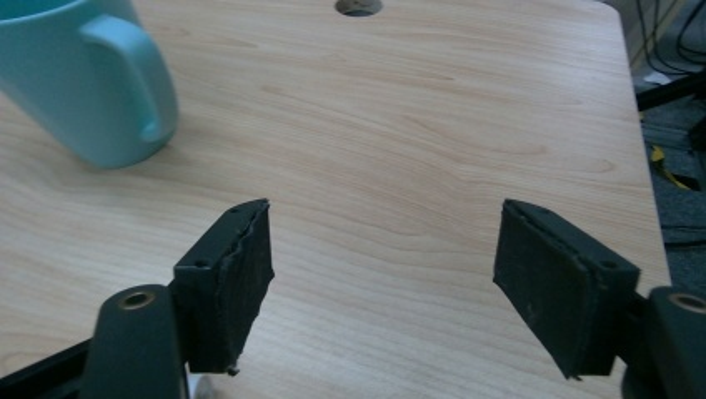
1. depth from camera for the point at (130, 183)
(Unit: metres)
Around 0.231 m
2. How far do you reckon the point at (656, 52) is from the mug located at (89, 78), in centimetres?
Around 171.2 cm
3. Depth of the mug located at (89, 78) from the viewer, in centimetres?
Around 18.6 cm
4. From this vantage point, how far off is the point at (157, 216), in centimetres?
Around 21.4 cm
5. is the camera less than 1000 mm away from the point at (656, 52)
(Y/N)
N
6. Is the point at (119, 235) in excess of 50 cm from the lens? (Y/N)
N
